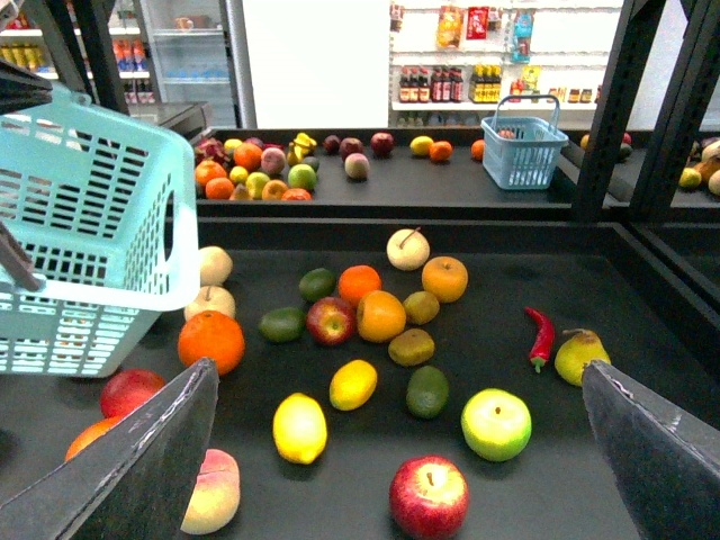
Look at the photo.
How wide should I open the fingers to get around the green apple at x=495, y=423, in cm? 8.3 centimeters
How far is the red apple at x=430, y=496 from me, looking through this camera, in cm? 45.0 centimeters
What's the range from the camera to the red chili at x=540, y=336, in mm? 729 millimeters
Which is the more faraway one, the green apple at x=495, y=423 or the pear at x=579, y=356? The pear
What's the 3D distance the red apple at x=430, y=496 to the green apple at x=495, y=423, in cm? 13.6 centimeters
